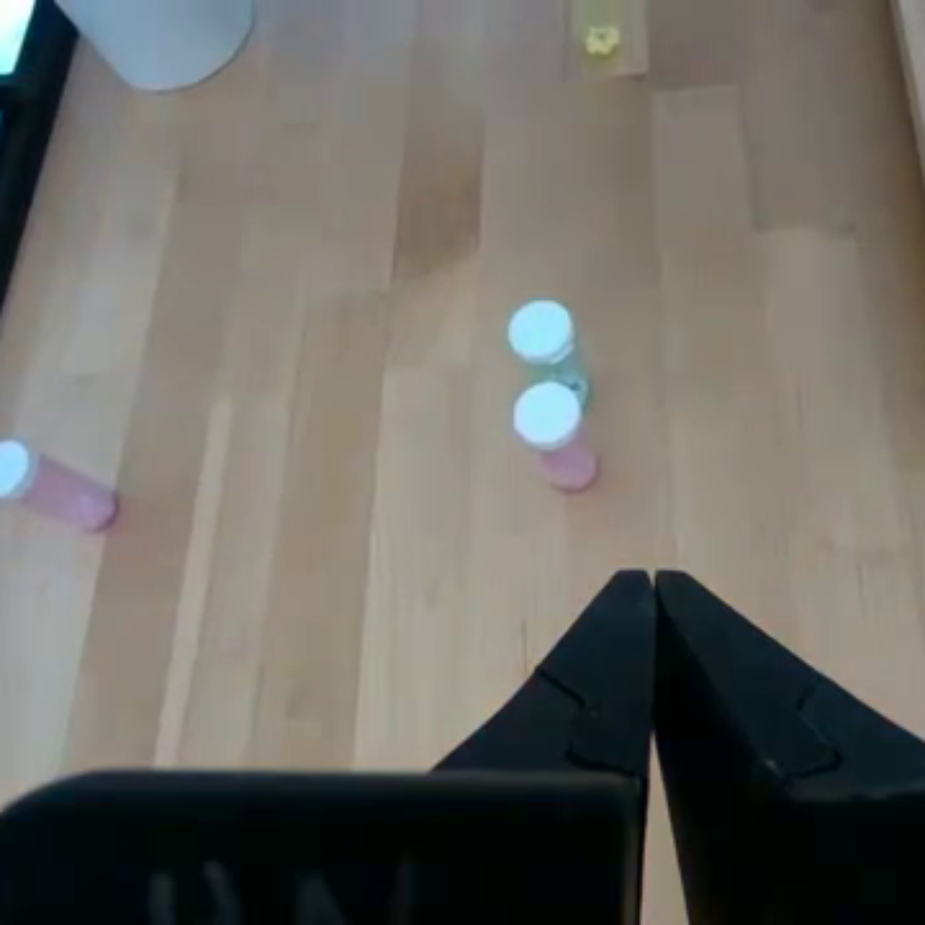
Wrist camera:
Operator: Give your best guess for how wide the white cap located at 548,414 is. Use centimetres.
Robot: 2.6 centimetres
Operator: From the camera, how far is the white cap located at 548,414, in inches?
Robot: 12.7 inches
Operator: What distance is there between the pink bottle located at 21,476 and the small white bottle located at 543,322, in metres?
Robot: 0.237 metres
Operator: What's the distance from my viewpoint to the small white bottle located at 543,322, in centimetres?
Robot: 33.8 centimetres
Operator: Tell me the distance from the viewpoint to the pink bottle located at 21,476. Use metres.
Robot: 0.358 metres
